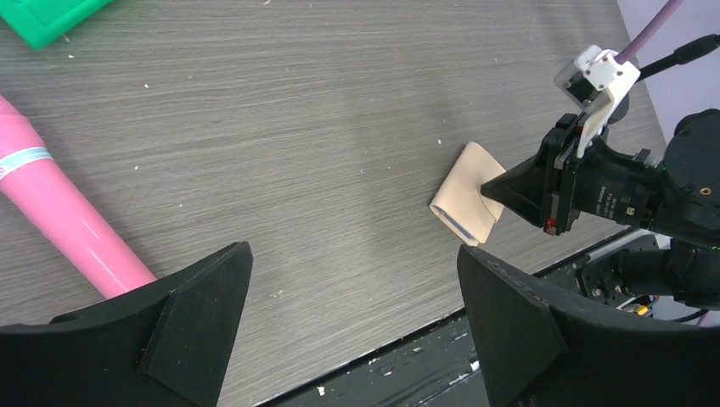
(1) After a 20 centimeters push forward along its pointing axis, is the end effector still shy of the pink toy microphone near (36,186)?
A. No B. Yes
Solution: A
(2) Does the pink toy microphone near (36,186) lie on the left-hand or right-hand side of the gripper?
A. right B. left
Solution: B
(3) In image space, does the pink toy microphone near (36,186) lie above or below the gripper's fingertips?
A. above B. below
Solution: A
